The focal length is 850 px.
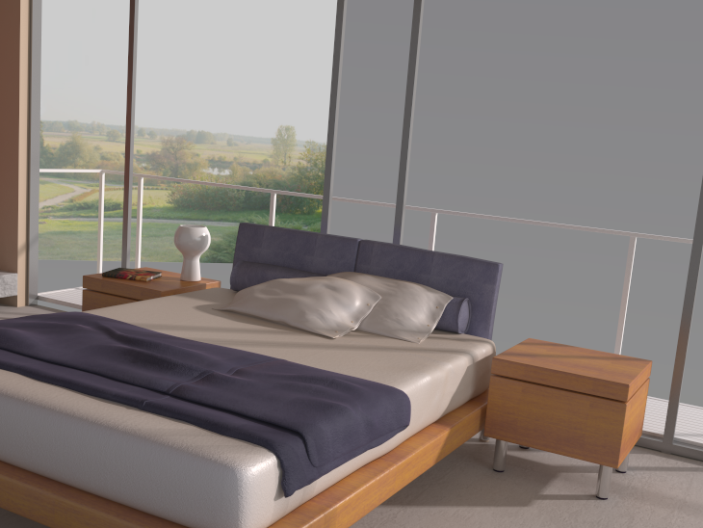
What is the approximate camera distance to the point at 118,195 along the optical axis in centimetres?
2335

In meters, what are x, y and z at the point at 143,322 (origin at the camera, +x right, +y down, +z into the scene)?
(-1.00, 0.28, 4.10)

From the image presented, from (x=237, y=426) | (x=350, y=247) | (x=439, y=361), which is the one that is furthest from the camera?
(x=350, y=247)

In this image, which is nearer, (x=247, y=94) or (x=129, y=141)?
(x=129, y=141)

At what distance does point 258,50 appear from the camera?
949 inches

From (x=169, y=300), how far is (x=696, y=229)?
9.19ft

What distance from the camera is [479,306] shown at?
4.48m

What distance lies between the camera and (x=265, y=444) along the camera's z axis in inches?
103

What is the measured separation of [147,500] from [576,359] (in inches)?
88.7

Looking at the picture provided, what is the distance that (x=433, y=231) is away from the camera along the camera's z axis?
590 cm

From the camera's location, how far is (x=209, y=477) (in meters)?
2.50

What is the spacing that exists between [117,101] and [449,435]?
20989 millimetres

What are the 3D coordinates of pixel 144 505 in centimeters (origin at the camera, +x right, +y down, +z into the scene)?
(-64, 75, 263)

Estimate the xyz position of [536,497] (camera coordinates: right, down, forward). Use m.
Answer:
(0.83, 1.05, 3.81)

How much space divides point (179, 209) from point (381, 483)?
70.8 ft

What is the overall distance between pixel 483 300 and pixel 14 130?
4.06 metres

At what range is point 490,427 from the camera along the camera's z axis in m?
4.01

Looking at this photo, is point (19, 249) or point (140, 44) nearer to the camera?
point (19, 249)

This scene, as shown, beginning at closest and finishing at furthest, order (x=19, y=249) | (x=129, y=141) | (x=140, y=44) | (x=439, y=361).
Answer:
(x=439, y=361) → (x=129, y=141) → (x=19, y=249) → (x=140, y=44)

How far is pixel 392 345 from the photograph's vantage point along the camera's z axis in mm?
4039

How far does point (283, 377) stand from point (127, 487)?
0.79 metres

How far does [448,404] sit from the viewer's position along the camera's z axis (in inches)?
150

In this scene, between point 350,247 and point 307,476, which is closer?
point 307,476
